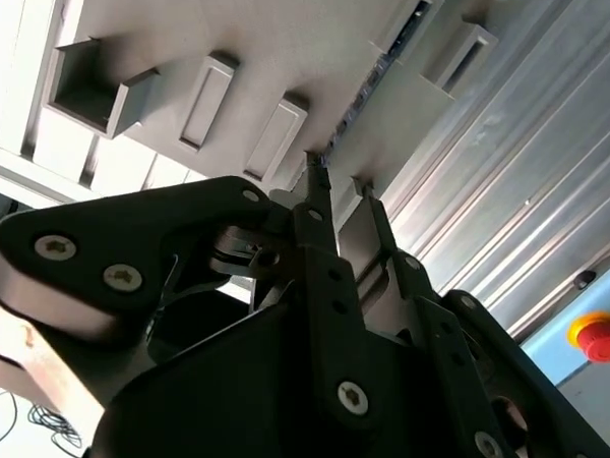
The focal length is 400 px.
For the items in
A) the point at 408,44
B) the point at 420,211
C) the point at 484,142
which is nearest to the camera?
the point at 408,44

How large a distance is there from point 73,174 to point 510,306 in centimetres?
35.1

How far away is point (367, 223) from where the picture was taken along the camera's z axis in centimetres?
15.3

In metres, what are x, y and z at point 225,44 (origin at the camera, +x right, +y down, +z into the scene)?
(-0.045, -0.104, 0.227)

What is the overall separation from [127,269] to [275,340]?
31 mm

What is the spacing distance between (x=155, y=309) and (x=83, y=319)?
11 millimetres

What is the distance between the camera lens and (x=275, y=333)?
0.264 feet

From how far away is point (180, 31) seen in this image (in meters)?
0.224

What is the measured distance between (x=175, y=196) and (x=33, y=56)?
214mm

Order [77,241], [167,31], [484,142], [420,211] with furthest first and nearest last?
1. [420,211]
2. [484,142]
3. [167,31]
4. [77,241]

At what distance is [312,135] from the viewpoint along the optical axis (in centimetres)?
25.3

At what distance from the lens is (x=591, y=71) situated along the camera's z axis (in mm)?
235

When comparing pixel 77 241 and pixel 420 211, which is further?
pixel 420 211

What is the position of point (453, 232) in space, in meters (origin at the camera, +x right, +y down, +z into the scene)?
(0.110, 0.003, 0.295)

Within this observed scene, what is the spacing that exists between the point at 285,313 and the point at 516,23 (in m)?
0.227

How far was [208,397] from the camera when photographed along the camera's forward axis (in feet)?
0.205

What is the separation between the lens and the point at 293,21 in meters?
0.220

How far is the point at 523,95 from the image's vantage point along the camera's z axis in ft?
0.797

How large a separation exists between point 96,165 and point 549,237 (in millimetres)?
329

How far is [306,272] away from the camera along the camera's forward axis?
0.090 m

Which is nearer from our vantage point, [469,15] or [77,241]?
[77,241]

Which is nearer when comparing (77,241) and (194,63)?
(77,241)

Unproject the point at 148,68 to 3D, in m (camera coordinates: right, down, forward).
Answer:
(-0.091, -0.093, 0.235)
